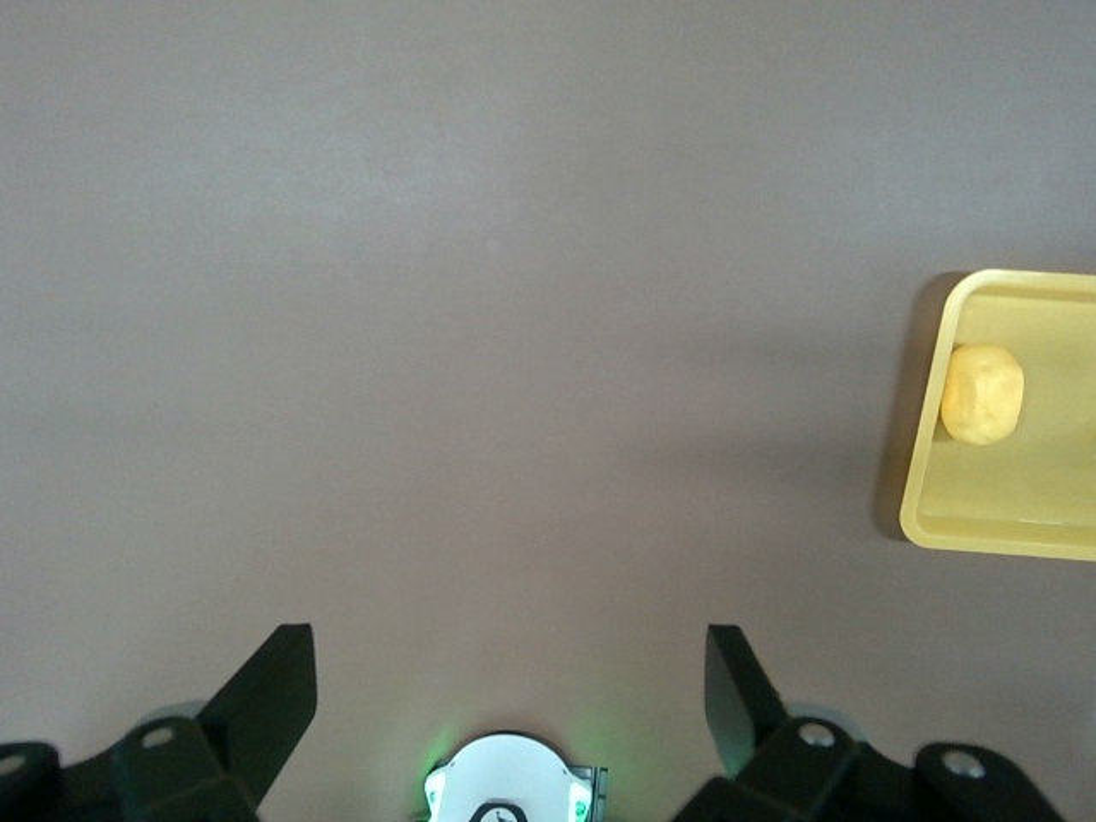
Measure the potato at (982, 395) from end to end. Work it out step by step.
Physical size ≈ 8.9 cm
Endpoints: (973, 444), (992, 345)
Size in pixels = √((992 − 973)² + (444 − 345)²) = 101 px
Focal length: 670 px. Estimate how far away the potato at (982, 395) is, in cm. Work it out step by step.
Distance = focal length × physical size / size in pixels = 670 × 8.9 / 101 = 59.0 cm
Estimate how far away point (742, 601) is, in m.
0.678
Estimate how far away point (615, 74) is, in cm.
56.8
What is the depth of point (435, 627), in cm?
70.6
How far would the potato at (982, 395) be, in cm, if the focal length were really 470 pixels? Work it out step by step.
Distance = focal length × physical size / size in pixels = 470 × 8.9 / 101 = 41.4 cm
